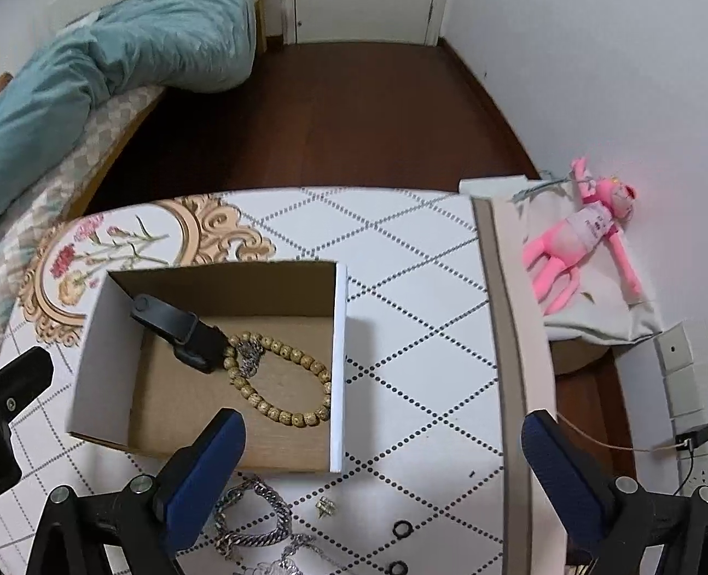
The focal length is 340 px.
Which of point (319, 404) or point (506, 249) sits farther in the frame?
point (506, 249)

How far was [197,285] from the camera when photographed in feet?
0.712

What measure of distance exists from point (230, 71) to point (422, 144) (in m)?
0.707

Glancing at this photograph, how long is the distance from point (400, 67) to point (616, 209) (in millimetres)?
1366

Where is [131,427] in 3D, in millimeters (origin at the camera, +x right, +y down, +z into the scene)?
(-179, 104, 206)

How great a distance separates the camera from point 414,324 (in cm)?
25.6

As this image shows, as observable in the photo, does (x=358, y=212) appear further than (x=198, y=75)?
No

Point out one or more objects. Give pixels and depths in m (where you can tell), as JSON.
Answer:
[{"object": "pink plush toy", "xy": [588, 235], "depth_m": 0.550}, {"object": "open cardboard box", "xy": [339, 361], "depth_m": 0.169}, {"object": "black watch-like band", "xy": [180, 333]}, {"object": "wooden bead bracelet", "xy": [282, 382]}]

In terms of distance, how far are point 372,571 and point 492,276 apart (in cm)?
25.6

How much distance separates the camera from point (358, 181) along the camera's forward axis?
965mm

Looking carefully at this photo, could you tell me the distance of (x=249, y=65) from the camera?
3.646ft

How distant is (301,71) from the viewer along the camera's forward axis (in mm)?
1399

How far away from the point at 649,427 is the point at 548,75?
992 mm

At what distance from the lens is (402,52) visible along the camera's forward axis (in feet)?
5.213

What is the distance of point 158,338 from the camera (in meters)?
0.245

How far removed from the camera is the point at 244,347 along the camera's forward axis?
239mm

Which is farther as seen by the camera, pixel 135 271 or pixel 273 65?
pixel 273 65

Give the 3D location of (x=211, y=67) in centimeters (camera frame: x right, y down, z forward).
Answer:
(-40.6, -61.7, 73.3)
